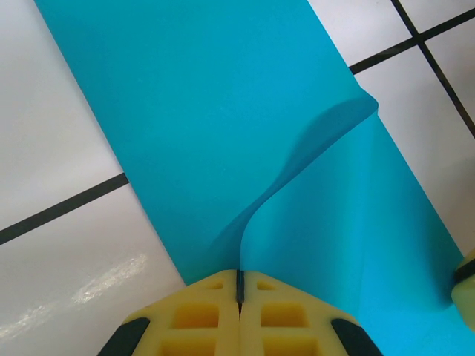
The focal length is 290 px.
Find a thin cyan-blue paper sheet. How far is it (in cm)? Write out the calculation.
Position in the image: (263, 163)
Endpoints: (156, 230), (377, 107)
Size in pixels = sqrt((377 - 156)^2 + (230 - 107)^2) = 253 px
True size ≈ 9.6 cm
Depth = focal length * true size / size in pixels = 290 * 9.6 / 253 = 11.0 cm
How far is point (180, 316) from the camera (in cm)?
7.0
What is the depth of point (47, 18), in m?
0.099
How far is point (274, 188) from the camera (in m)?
0.101
